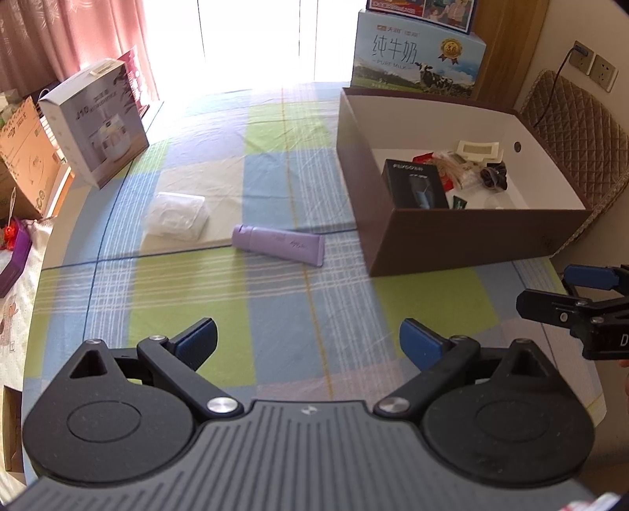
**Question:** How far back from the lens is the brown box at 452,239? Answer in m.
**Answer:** About 0.287 m

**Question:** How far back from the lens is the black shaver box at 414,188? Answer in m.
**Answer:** About 0.363 m

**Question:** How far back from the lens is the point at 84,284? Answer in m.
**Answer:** About 0.317 m

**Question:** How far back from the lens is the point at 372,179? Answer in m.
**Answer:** About 0.293 m

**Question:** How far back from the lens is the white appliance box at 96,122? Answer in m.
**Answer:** About 0.344 m

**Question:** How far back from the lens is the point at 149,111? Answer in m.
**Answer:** About 0.563 m

